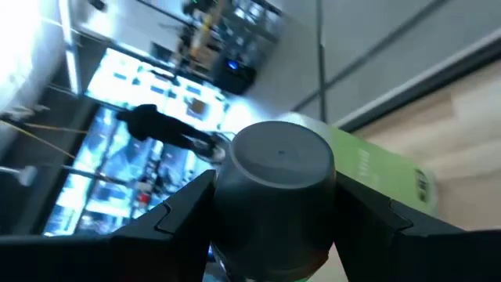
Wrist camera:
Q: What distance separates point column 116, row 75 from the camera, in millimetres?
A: approximately 4604 mm
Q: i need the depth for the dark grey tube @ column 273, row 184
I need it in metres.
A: approximately 0.077 m
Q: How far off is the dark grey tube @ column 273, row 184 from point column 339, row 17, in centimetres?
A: approximately 263.5 cm
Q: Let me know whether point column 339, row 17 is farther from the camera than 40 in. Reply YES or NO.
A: YES
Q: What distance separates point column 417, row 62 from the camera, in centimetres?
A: approximately 142.7 cm
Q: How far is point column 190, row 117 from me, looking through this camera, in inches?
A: approximately 188.3 in
